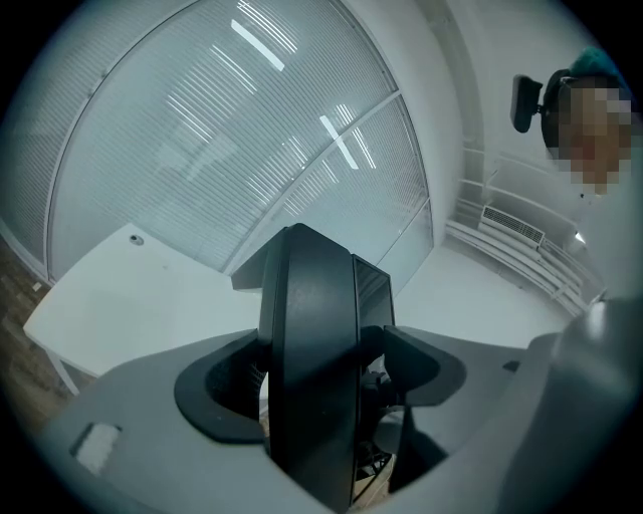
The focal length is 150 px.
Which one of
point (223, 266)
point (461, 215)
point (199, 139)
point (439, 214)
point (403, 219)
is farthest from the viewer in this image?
point (461, 215)

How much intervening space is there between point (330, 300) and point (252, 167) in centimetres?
73.9

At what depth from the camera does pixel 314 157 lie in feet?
2.344

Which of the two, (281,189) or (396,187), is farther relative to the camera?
(396,187)

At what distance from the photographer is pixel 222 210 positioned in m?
0.618

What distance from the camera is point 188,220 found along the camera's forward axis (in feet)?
1.804

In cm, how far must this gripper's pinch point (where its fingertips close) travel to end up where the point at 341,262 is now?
4.9

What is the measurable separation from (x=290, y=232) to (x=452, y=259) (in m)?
2.916

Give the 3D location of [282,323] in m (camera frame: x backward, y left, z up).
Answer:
(-0.077, 0.022, -0.037)

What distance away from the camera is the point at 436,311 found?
1.792 metres

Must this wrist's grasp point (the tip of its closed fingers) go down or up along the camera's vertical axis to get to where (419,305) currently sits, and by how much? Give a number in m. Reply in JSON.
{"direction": "down", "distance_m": 0.665}

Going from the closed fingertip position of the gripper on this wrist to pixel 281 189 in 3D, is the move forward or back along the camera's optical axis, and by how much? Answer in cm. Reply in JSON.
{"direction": "forward", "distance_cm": 60.7}

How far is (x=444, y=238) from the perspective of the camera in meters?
2.276

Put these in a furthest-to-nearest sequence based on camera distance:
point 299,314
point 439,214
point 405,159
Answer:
point 439,214, point 405,159, point 299,314

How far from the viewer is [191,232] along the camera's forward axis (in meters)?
0.579

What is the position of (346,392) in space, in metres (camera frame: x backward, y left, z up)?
(-0.080, -0.016, -0.090)

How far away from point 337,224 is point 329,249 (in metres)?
0.917

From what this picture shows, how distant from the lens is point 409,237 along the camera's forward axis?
5.221 feet

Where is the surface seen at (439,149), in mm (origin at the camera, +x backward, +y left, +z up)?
(-1162, -1236, 1139)

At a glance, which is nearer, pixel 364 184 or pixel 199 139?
pixel 199 139

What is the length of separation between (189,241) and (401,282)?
2353 mm

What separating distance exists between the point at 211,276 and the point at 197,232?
0.738 ft

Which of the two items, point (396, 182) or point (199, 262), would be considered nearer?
point (199, 262)

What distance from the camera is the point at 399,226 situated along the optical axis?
1391mm

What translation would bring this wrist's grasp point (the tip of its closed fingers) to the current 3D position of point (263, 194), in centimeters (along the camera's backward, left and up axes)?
(-57.5, 29.5, 35.9)

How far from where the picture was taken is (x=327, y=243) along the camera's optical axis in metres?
0.109

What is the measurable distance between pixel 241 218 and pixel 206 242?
0.215 metres
